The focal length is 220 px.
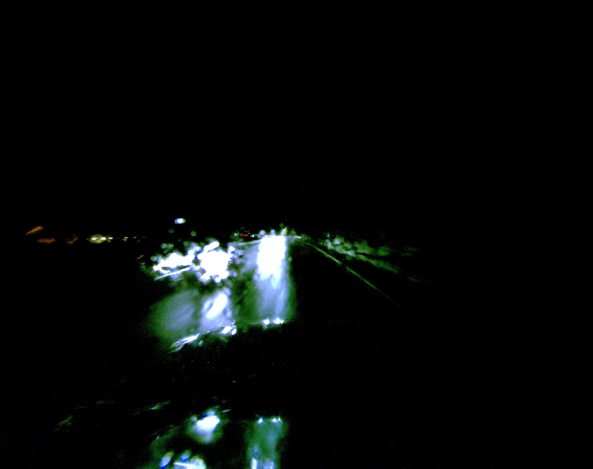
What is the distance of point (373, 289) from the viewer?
599cm

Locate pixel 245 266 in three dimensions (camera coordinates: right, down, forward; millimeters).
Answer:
(-2491, 1508, 10045)

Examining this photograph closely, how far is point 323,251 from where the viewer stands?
1887cm

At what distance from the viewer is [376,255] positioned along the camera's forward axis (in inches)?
362

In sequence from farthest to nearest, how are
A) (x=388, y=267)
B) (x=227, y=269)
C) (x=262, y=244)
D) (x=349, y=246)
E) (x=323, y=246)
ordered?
1. (x=262, y=244)
2. (x=323, y=246)
3. (x=349, y=246)
4. (x=227, y=269)
5. (x=388, y=267)

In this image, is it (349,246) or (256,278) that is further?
(349,246)

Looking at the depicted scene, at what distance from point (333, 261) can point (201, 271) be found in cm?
706

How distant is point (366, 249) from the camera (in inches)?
412

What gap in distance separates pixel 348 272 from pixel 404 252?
2522mm

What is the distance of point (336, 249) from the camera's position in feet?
60.2

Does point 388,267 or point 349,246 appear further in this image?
point 349,246

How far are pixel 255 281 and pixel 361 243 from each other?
605 centimetres

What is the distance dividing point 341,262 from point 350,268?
1.89 meters

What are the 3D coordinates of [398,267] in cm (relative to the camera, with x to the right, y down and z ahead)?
(306, 106, 696)

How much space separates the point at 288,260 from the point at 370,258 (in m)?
4.88

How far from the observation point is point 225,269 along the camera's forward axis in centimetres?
801

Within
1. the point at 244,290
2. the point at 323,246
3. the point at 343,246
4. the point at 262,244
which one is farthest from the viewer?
the point at 262,244

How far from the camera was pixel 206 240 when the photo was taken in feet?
26.0

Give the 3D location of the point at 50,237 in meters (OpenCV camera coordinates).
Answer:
(-33.87, 0.54, 30.00)

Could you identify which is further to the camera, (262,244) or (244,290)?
(262,244)

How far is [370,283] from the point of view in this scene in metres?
6.71

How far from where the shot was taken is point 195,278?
7705 millimetres

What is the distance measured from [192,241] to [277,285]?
11.5 feet
